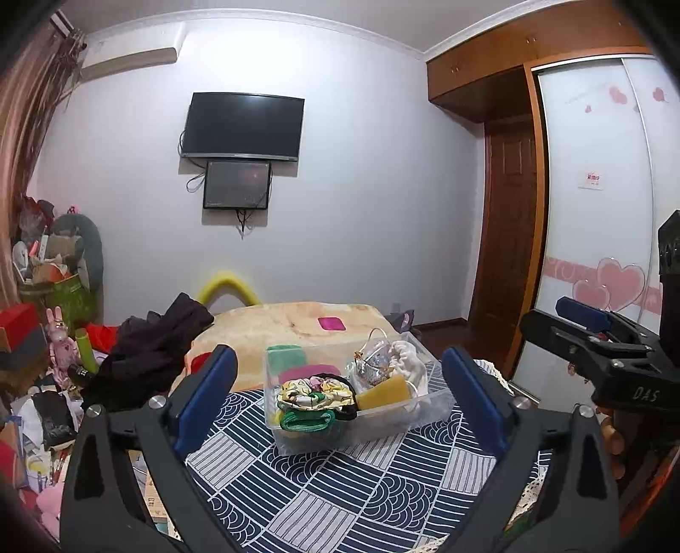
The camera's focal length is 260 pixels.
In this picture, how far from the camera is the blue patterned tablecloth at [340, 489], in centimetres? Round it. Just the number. 23
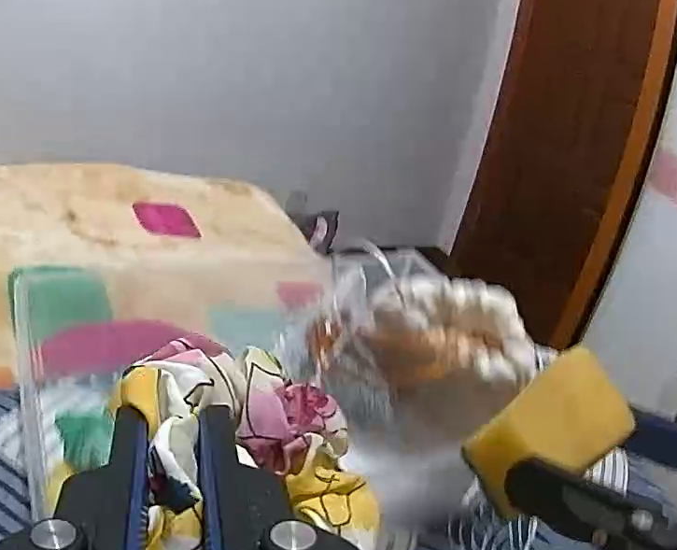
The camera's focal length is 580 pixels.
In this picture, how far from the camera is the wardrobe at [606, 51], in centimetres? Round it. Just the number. 188
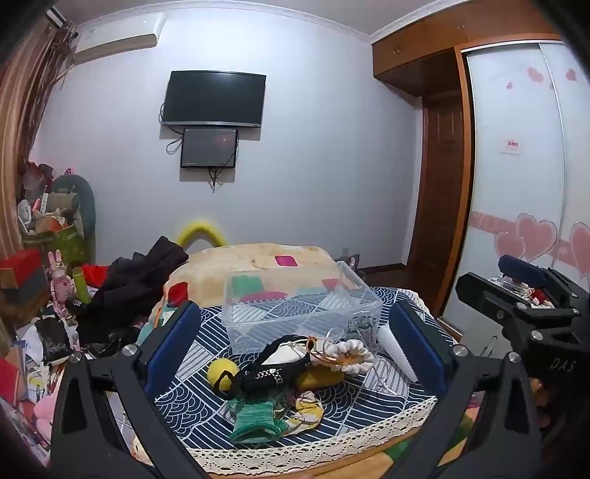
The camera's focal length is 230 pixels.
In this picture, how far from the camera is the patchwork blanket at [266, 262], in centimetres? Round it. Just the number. 93
